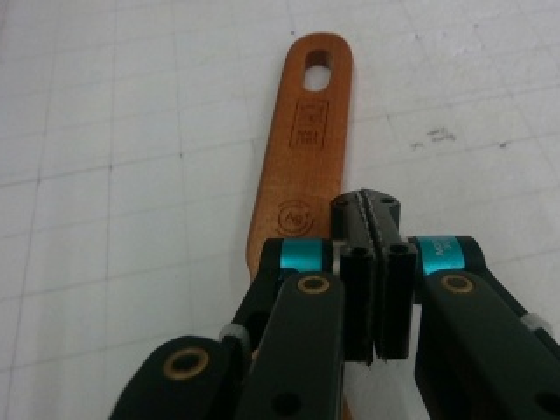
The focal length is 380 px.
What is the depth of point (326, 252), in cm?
8.1
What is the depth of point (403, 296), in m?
0.073
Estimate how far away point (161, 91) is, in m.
0.140
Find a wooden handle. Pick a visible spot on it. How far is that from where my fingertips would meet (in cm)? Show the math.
Where the fingertips would meet: at (351, 231), depth ≈ 11.2 cm
Wooden handle: at (305, 149), depth ≈ 11.8 cm
Ahead = object depth - fingertip depth = 11.8 - 11.2 = 0.6 cm
Right of the fingertips ≈ -1.4 cm
Down from the fingertips ≈ -2.5 cm
Distance = √(ahead² + right² + down²) = √(0.6² + (-1.4)² + (-2.5)²) = 2.9 cm
